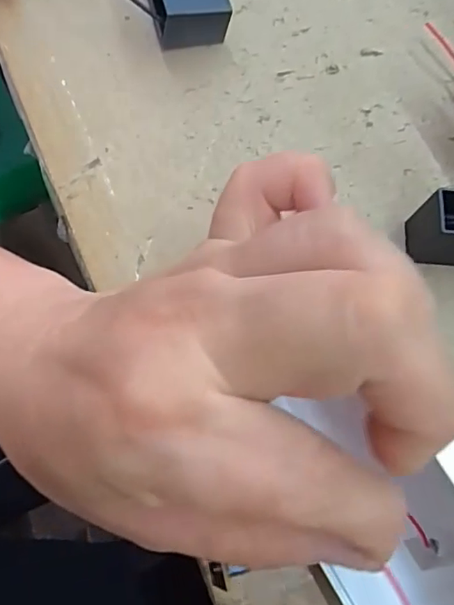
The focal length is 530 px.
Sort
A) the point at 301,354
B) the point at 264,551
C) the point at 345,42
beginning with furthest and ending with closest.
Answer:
the point at 345,42
the point at 264,551
the point at 301,354

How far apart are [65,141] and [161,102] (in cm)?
4.4

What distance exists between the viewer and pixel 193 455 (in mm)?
104

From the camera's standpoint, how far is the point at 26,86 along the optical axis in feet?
0.714

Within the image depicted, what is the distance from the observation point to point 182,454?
10.4 cm

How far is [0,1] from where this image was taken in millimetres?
231

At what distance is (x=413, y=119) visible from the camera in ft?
0.761

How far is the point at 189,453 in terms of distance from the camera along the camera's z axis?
104 mm

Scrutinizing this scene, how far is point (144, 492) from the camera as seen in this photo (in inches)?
4.29

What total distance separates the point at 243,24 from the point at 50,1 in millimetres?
89

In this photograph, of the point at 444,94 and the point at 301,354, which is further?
the point at 444,94

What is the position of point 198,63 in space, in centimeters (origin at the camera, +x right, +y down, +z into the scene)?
(-1.3, -10.5, 22.9)

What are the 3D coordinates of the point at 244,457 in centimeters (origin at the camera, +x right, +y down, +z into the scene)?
(0.3, 3.0, 10.5)

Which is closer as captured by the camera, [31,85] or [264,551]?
[264,551]

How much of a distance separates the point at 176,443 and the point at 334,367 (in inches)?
1.32

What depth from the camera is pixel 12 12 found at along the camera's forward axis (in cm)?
23.0

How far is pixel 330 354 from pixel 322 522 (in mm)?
38

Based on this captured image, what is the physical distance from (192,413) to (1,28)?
0.212m

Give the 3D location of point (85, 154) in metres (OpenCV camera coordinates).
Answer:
(-0.058, -0.061, 0.211)

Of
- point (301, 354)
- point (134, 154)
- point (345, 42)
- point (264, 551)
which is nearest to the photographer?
point (301, 354)

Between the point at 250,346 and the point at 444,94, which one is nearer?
the point at 250,346

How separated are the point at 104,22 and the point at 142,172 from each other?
7.8cm

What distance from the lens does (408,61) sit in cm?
23.9
